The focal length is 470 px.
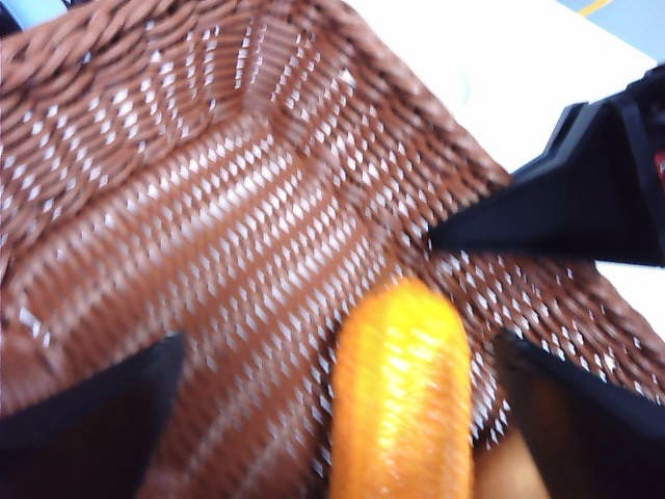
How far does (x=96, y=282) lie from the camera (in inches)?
7.96

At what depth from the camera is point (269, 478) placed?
195 millimetres

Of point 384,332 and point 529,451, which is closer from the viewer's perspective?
point 529,451

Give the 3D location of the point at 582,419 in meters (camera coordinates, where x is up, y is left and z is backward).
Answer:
(-0.030, -0.043, -0.085)

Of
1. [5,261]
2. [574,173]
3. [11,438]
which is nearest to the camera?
[11,438]

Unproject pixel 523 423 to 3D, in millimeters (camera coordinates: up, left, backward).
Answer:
(-34, -36, -93)

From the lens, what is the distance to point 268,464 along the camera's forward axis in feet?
0.65

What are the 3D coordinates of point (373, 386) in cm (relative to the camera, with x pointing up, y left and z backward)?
(-5.1, -1.2, -17.8)

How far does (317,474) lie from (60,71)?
0.610ft

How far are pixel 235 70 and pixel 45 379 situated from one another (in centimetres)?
15.4

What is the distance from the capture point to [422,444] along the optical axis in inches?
6.54

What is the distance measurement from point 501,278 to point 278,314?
0.352ft

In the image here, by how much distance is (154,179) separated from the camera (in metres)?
0.22

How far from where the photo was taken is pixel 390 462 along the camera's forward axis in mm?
164

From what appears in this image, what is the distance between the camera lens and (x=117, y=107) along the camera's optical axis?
19.5 centimetres

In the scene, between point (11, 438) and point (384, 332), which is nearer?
point (11, 438)

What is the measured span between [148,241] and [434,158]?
0.448 feet

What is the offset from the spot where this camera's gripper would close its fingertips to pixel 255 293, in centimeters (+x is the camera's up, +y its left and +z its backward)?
(0.7, 3.9, -8.1)

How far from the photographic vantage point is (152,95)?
20.2cm

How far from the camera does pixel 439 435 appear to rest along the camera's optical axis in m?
0.17

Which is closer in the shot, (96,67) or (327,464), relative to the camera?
(96,67)

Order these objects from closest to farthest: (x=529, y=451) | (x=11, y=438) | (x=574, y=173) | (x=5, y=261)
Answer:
(x=11, y=438) → (x=529, y=451) → (x=574, y=173) → (x=5, y=261)

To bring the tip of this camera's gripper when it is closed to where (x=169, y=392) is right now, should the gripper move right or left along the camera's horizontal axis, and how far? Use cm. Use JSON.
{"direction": "left", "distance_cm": 3.4}

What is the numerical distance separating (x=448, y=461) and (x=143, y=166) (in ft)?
0.59

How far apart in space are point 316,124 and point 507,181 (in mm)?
98

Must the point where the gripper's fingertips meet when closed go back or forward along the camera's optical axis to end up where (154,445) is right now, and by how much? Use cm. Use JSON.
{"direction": "back", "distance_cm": 4.3}

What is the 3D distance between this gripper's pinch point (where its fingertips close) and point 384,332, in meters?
0.06
